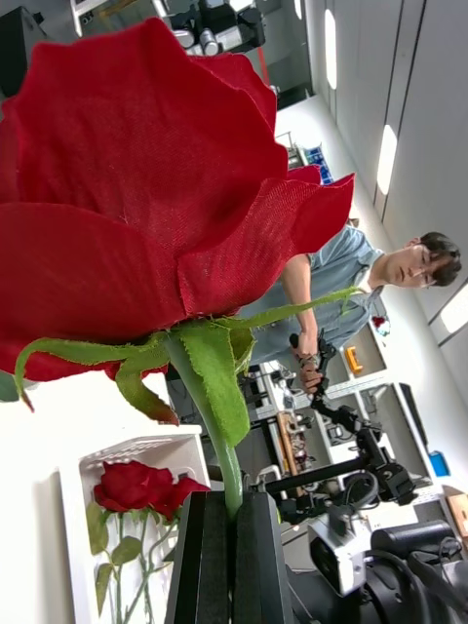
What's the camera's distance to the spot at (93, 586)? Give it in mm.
443 mm.
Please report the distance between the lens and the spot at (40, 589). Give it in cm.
42.0 cm.
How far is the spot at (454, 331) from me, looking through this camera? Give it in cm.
470.0 cm.
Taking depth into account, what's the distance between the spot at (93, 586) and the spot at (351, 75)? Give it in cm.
597.3 cm.
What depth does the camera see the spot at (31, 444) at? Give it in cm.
47.8 cm.
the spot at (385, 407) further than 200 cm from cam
Yes.
